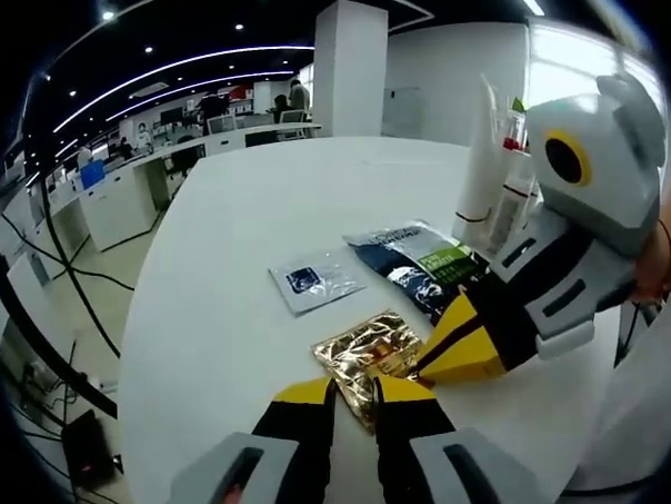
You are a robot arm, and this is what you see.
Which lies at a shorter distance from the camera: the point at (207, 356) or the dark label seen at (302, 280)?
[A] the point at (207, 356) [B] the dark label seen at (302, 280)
[A]
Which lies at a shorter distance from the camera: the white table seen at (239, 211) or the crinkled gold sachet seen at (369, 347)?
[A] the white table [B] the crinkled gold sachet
[B]
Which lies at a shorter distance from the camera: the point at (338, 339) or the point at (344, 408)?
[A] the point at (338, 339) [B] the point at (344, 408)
[B]
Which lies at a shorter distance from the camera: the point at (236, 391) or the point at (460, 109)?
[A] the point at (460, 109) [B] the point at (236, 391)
[B]
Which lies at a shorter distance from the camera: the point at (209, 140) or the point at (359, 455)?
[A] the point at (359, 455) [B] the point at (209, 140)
[A]
